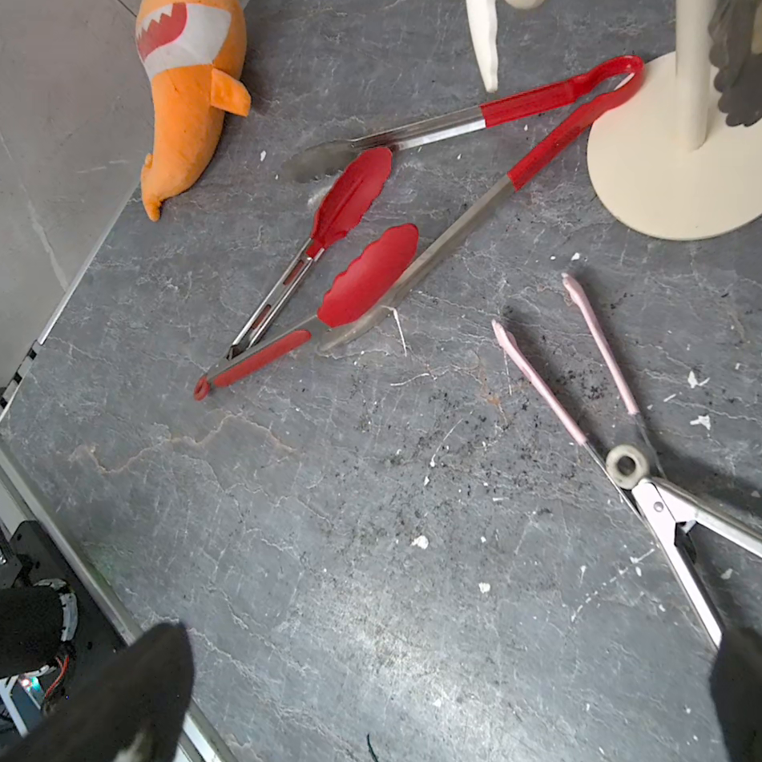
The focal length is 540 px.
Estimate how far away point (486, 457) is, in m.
0.37
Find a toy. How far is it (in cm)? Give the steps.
Position in the image: (191, 25)
Endpoints: (151, 92), (245, 88)
Span in pixels = √((245 − 151)² + (92 − 88)²) = 94 px
True span ≈ 8.4 cm
Depth = focal length × true span / span in pixels = 540 × 8.4 / 94 = 48.3 cm
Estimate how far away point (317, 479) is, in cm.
41.2
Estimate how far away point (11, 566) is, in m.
0.48
